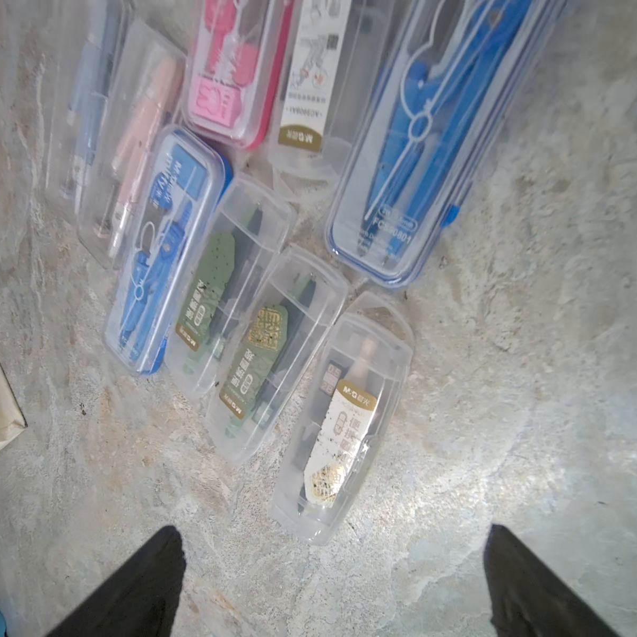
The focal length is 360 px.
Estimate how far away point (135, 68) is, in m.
0.23
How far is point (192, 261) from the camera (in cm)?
21.9
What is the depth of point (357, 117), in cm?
16.5
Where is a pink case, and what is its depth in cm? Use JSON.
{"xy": [245, 27], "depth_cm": 17.6}
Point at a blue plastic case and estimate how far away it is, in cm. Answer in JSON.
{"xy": [189, 173], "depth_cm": 21.1}
